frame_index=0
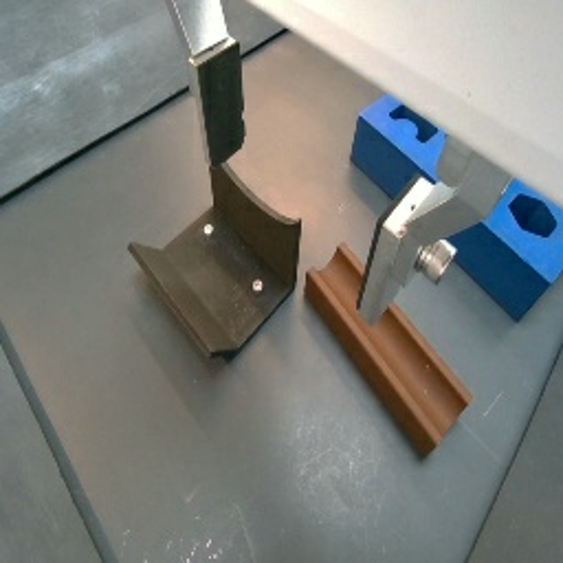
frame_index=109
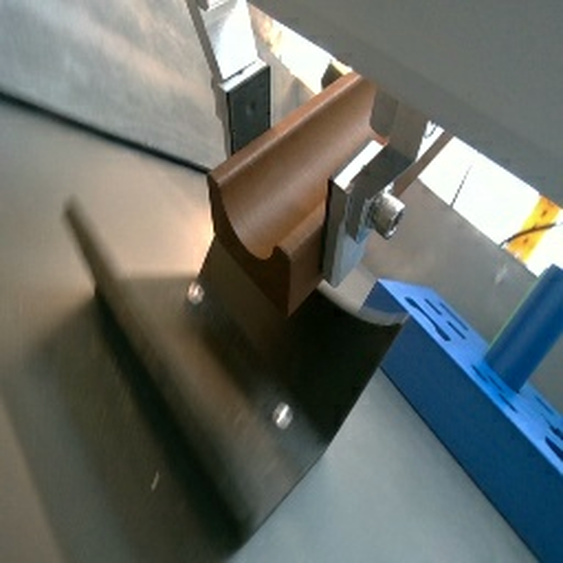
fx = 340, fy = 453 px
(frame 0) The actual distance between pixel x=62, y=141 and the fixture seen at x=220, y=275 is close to 24.6 cm.
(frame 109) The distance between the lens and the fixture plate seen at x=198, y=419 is 14.7 cm.
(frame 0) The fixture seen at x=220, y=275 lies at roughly 34.0 cm from the camera.
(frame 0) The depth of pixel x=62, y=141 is 40.9 cm.
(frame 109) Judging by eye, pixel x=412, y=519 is 20.1 cm from the camera.
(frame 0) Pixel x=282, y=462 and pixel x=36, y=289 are 27.0 cm apart.
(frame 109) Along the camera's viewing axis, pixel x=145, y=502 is 12.0 cm out.
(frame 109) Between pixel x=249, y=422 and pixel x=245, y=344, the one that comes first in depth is pixel x=249, y=422.
